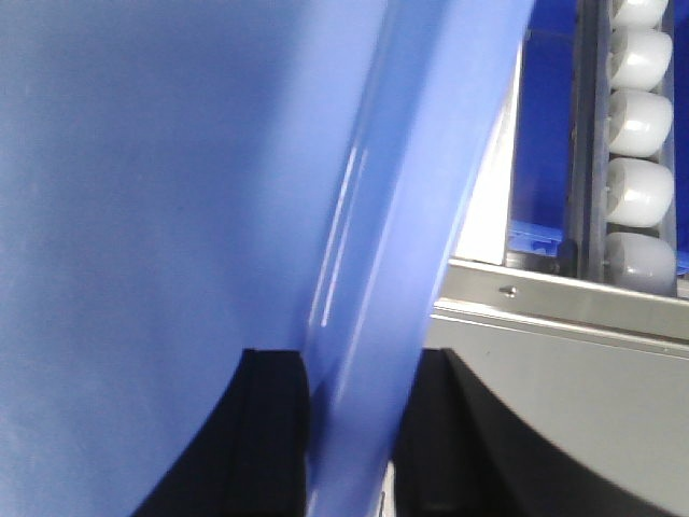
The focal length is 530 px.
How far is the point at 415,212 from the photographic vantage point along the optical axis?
0.093 meters

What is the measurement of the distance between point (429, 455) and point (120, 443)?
13.2 cm

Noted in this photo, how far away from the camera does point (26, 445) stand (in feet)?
0.578

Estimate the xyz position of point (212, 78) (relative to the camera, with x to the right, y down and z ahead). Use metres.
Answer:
(-0.045, -0.056, 0.183)

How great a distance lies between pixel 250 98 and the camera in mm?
185

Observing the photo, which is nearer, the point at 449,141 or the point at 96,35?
the point at 449,141

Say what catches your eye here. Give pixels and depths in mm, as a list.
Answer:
- tray (163, 194): 176 mm

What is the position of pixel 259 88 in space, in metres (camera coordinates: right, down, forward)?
(-0.029, -0.053, 0.185)

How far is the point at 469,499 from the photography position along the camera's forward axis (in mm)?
72

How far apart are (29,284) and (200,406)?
0.225 feet

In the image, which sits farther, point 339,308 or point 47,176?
point 47,176

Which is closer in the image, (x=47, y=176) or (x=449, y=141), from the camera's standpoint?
(x=449, y=141)

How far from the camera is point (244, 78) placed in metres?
0.184

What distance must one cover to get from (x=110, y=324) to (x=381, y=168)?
10.6 centimetres

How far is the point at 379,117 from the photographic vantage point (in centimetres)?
15.3

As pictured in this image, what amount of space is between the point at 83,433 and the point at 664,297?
0.760ft

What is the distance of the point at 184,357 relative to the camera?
176 mm

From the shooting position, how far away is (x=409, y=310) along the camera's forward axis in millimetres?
94
